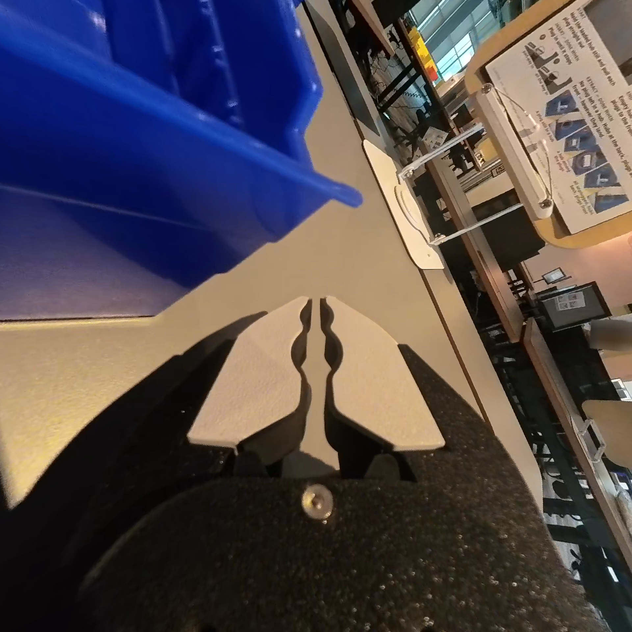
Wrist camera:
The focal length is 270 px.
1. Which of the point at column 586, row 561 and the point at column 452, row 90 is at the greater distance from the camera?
point at column 452, row 90
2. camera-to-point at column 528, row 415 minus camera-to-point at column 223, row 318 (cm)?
162
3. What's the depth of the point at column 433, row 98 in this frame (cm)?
347
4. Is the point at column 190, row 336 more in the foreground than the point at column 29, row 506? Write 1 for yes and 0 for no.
0
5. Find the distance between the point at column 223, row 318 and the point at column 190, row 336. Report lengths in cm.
2
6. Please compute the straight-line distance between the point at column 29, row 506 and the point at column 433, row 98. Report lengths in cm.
474
